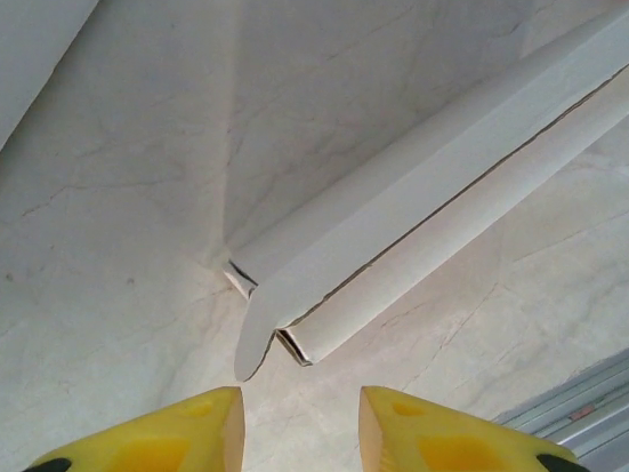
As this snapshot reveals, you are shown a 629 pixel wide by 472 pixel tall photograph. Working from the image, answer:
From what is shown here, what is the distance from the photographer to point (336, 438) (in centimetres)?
27.2

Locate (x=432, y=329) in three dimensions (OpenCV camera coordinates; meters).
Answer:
(0.074, 0.059, 0.285)

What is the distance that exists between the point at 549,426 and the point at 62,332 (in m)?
0.314

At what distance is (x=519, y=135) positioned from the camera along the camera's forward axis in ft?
0.506

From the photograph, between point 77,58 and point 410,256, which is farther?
point 77,58

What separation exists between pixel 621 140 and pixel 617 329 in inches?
5.22

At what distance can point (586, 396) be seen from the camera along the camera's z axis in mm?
314

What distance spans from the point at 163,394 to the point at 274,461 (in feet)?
0.253

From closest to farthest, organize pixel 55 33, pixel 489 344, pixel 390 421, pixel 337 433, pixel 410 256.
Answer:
pixel 390 421 < pixel 410 256 < pixel 55 33 < pixel 337 433 < pixel 489 344

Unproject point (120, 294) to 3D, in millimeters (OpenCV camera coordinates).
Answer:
(-106, 32, 240)

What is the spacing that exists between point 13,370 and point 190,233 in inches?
4.60

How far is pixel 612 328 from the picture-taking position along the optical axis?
1.045 ft

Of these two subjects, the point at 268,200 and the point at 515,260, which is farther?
the point at 515,260

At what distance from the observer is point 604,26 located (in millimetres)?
165

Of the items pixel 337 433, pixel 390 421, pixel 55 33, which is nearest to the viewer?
pixel 390 421

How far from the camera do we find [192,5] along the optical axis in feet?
0.806

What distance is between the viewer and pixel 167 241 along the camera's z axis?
246 mm

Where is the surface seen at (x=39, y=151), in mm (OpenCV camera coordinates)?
(-144, -44, 229)

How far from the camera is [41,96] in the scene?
228 millimetres

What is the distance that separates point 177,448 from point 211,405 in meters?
0.011

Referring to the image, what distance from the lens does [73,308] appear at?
23.4 centimetres

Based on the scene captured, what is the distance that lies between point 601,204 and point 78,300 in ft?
1.111

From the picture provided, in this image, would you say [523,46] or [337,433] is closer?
[337,433]
